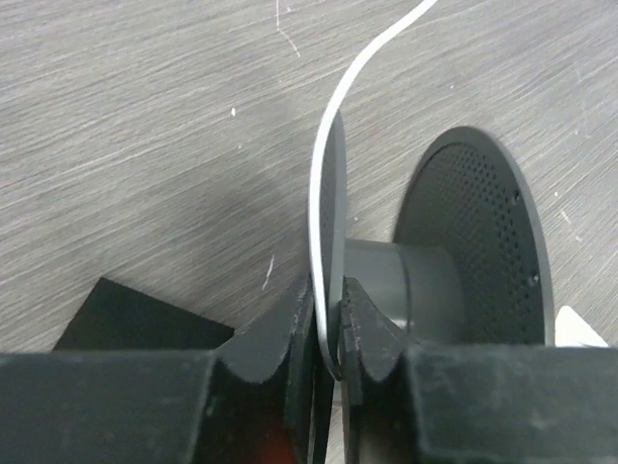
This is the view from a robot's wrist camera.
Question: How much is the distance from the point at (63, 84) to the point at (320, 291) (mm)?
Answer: Approx. 266 millimetres

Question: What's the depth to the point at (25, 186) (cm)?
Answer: Approx. 27.6 centimetres

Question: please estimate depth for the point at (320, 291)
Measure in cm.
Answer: Approx. 12.3 centimetres

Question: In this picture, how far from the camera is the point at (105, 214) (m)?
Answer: Approx. 0.287 metres

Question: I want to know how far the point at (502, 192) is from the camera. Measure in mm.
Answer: Approx. 178 millimetres

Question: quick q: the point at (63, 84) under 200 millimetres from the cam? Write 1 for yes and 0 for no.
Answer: 0

